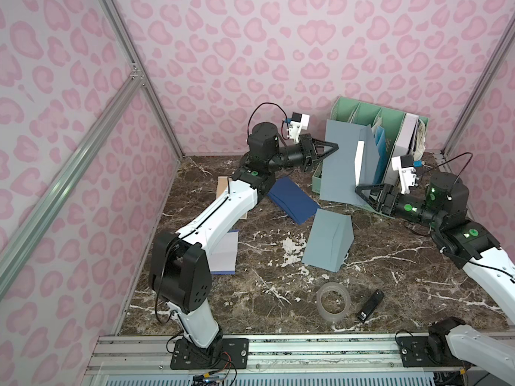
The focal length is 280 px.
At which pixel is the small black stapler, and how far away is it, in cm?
(370, 307), 79.6 cm
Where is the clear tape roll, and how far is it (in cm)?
(336, 286), 82.7 cm
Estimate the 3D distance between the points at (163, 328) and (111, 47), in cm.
84.8
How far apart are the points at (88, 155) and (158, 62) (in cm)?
41.8
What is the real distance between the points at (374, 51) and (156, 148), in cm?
88.7
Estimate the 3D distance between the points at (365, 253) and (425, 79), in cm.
65.8
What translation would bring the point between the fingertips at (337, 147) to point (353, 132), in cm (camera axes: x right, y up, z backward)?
4.5, 3.9, -1.8
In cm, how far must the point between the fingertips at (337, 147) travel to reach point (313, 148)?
7.2
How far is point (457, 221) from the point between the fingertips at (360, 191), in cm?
22.2
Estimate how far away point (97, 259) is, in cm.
79.1
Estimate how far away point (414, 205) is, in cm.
60.1
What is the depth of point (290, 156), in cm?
67.0
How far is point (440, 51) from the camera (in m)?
0.936
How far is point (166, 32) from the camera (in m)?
0.883
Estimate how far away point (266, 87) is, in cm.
103.2
